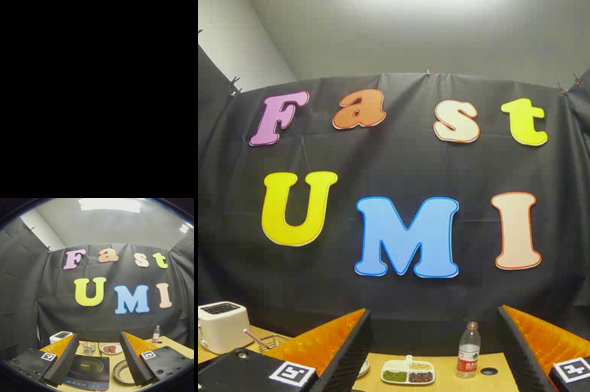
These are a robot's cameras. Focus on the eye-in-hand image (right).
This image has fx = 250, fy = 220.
### Which object lies further away from the lens, the point at (232,285) or the divided snack dish at (407,372)?
point at (232,285)

### Is the point at (394,43) less than 90 cm from the camera? (Y/N)
N

### Which one is deeper in the image, the point at (424,90) or the point at (343,261)?
point at (424,90)

### The point at (498,168) is how far from the camera? I need it in cm.
83.4

